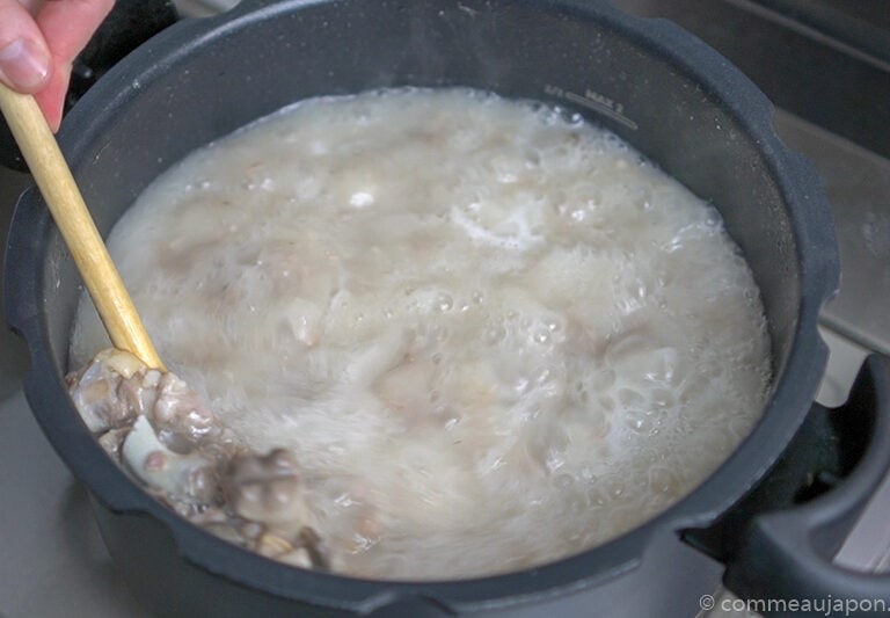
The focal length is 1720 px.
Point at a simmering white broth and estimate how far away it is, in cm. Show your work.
Position in the image: (449, 321)
Edges: (112, 234), (761, 408)
Size in the image = sqrt((761 - 112)^2 + (408 - 234)^2) = 672 px
Physical size: about 21.0 cm
Depth = focal length * physical size / size in the image = 1720 * 21.0 / 672 = 53.8 cm
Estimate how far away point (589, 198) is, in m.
0.574
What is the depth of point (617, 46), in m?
0.552
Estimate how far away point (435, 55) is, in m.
0.595
